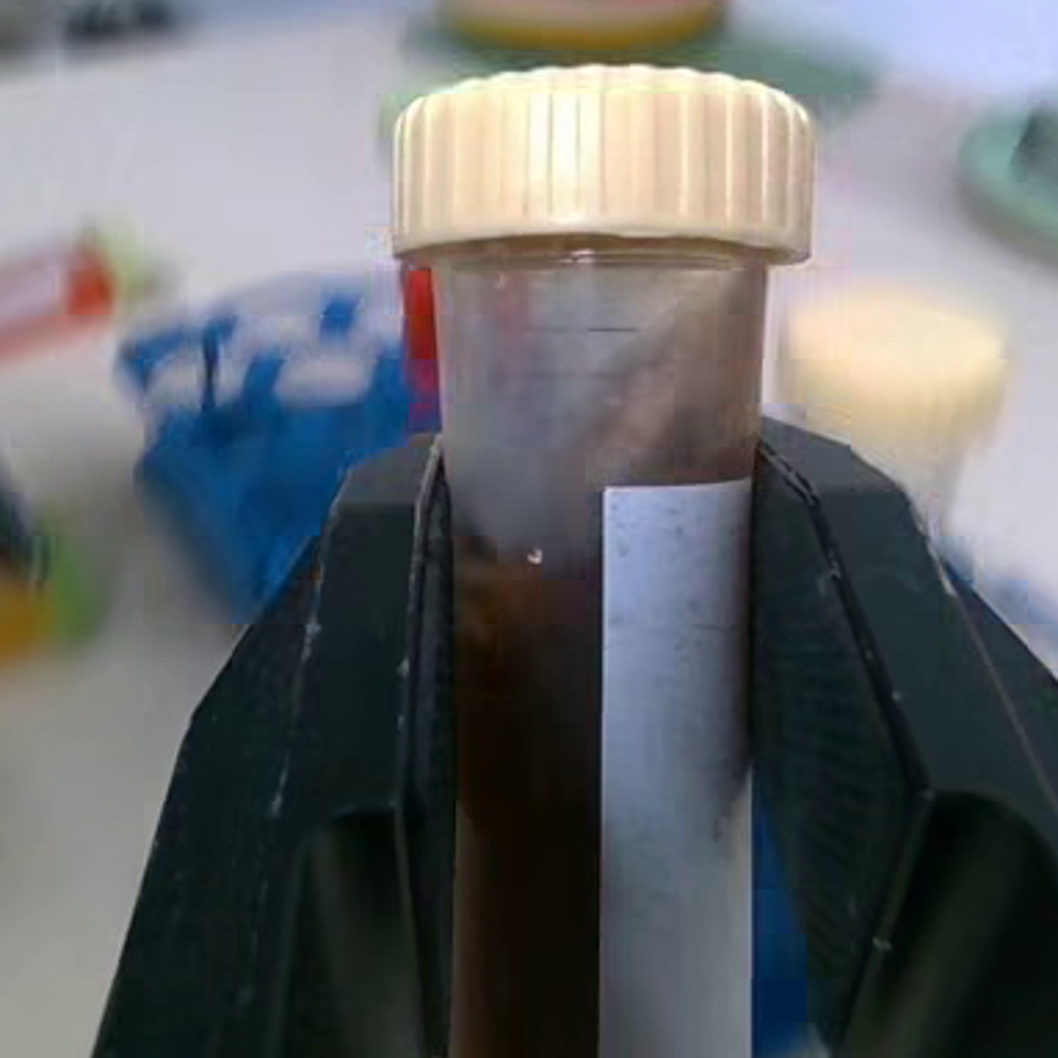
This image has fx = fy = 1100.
Prompt: How far should the jaws open to grab the cream cap located at <556, 153>? Answer in centimetres.
Response: 1.2 cm

Prompt: The cream cap located at <556, 153> — real length?
[A] 3.2 cm
[B] 2.1 cm
Response: A

Prompt: Can you tell how far the cream cap located at <556, 153> is from the camera?
[A] 3.7 cm
[B] 31.3 cm
[C] 15.4 cm
[D] 7.5 cm
Response: D

